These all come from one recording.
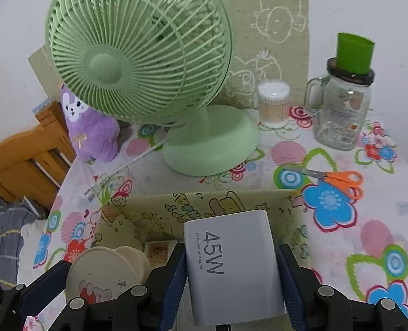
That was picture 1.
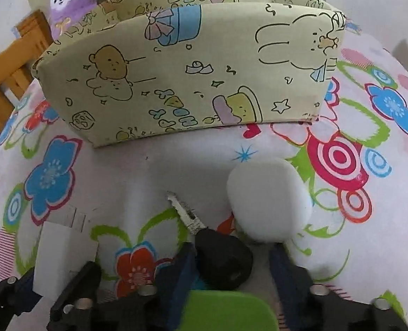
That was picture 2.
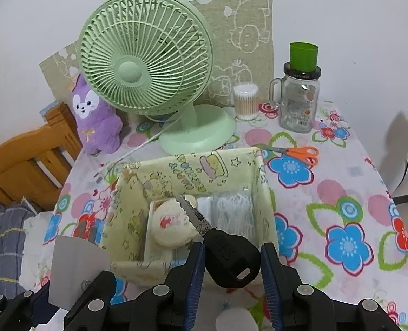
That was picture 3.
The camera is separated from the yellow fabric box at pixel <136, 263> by 19.4 cm.
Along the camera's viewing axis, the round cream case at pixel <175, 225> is 28.2 cm out.
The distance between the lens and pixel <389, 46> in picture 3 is 35.2 cm.
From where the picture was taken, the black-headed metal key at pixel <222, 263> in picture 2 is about 10.6 cm away.
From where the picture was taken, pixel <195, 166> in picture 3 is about 29.8 cm away.
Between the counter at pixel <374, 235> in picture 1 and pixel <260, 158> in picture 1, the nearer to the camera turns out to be the counter at pixel <374, 235> in picture 1.
